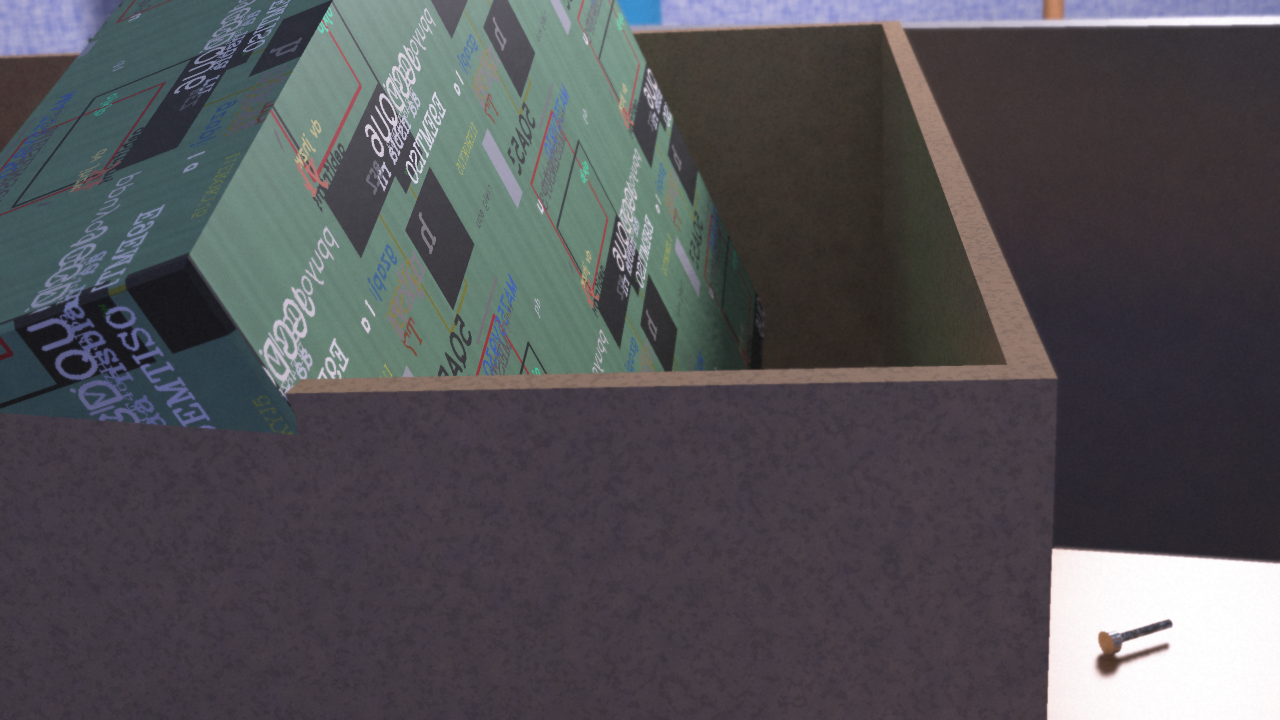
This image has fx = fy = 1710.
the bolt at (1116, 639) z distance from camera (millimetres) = 475
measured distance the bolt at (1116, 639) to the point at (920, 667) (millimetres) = 283
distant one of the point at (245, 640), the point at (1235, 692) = point at (1235, 692)
